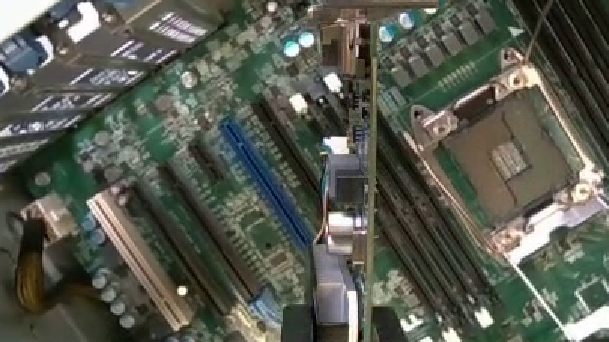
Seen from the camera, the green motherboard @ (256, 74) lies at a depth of 31.7 cm.
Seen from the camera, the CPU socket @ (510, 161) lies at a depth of 31.5 cm.
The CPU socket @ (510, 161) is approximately 7.6 cm in width.
